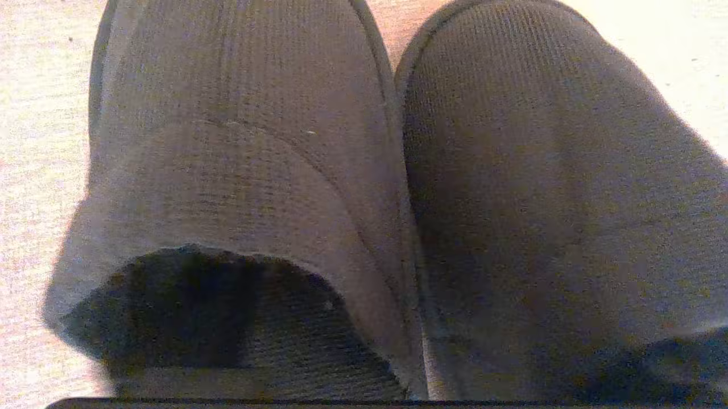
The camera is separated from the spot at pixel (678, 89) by 19 centimeters.
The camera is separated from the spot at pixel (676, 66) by 19 centimeters.
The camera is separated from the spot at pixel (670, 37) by 19 centimeters.
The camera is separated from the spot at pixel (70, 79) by 13 centimeters.
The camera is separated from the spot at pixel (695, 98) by 19 centimeters.
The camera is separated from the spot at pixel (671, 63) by 19 centimeters.
